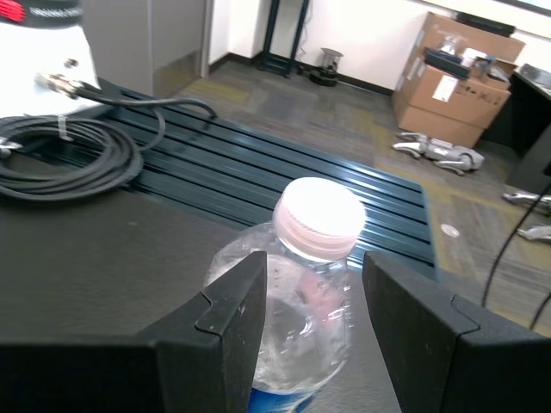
depth to the spot at pixel (x=232, y=354) (cm): 6
the spot at pixel (x=186, y=77) distance from viewpoint (cm): 272
the spot at pixel (x=6, y=292) observed depth (cm): 26
sensor-to-spot at pixel (x=383, y=234) distance (cm): 45
